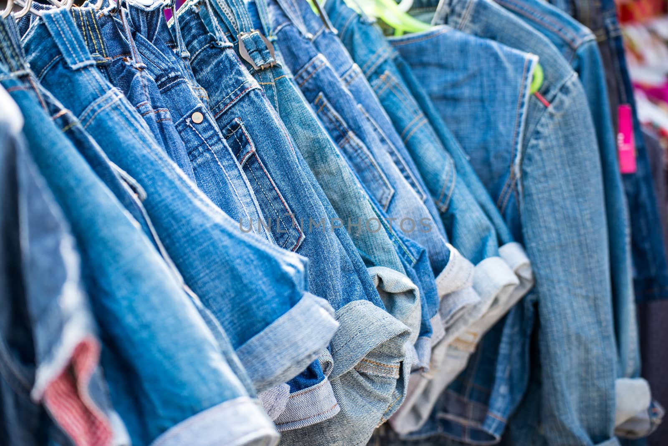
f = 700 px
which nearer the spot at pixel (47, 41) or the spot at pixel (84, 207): spot at pixel (84, 207)
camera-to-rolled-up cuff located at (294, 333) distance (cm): 83.6
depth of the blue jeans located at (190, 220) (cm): 84.1
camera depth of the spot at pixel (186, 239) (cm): 84.4
